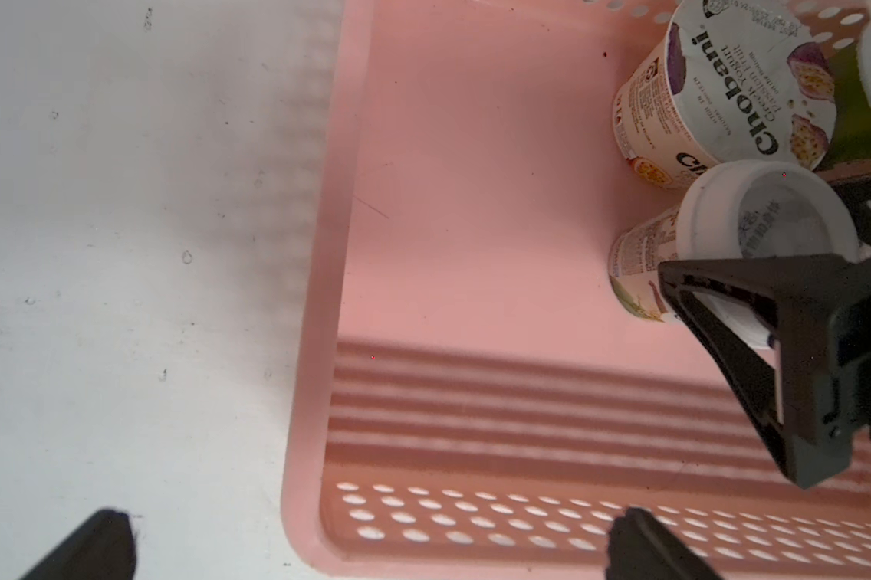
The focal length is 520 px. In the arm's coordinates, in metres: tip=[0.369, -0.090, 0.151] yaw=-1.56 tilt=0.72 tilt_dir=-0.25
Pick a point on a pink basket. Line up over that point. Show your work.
Pink basket: pixel (501, 411)
Spot straight below the gripper: (330, 468)
Error right in the image ≈ 0.093 m
Error up in the image ≈ 0.006 m
Image right, in the arm's axes = (cos(yaw), sin(yaw)) = (cos(-1.56), sin(-1.56)) = (0.011, -1.000)
Image up, in the arm's axes = (-sin(yaw), cos(yaw)) = (1.000, 0.011)
Move = error right × image right + error up × image up = 0.093 × (0.011, -1.000) + 0.006 × (1.000, 0.011) = (0.007, -0.093) m
New position = tip + move = (0.369, -0.090) + (0.007, -0.093) = (0.376, -0.183) m
Length of the move = √(0.007² + (-0.093)²) = 0.093 m
Lined up already (within 0.02 m)? 0.093 ≥ 0.02, so no
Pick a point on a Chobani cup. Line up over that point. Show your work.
Chobani cup: pixel (731, 91)
Spot straight below the gripper: (330, 468)
Error right in the image ≈ 0.186 m
Error up in the image ≈ 0.141 m
Image right, in the arm's axes = (cos(yaw), sin(yaw)) = (cos(-1.56), sin(-1.56)) = (0.011, -1.000)
Image up, in the arm's axes = (-sin(yaw), cos(yaw)) = (1.000, 0.011)
Move = error right × image right + error up × image up = 0.186 × (0.011, -1.000) + 0.141 × (1.000, 0.011) = (0.143, -0.184) m
New position = tip + move = (0.369, -0.090) + (0.143, -0.184) = (0.512, -0.274) m
Length of the move = √(0.143² + (-0.184)²) = 0.233 m
Lined up already (within 0.02 m)? 0.233 ≥ 0.02, so no
